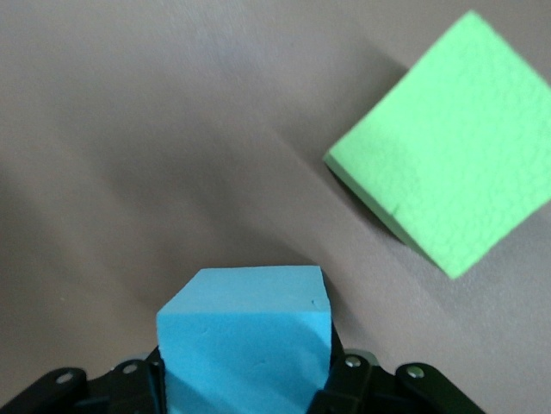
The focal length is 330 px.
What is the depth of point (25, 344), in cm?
19.6
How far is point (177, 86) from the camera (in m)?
0.17
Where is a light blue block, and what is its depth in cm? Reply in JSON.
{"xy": [244, 332], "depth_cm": 10.8}
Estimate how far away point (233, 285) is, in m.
0.14
